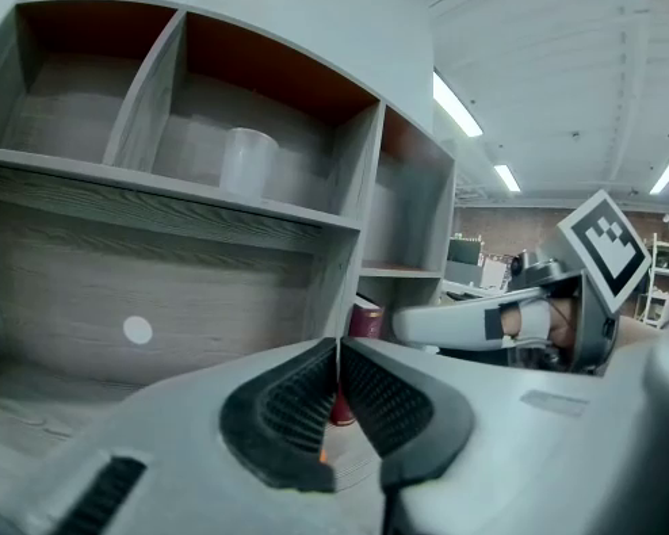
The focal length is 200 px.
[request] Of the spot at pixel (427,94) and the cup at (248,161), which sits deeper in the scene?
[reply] I think the spot at pixel (427,94).
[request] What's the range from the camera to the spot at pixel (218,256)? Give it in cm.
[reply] Roughly 30.2 centimetres.
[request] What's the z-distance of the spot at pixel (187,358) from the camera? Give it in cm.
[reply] I'd estimate 30.2 centimetres.
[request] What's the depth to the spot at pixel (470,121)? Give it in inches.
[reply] That's 59.4 inches.
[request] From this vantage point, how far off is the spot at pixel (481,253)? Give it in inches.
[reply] The depth is 82.9 inches.
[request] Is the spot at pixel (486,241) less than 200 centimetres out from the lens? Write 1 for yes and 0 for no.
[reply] 0
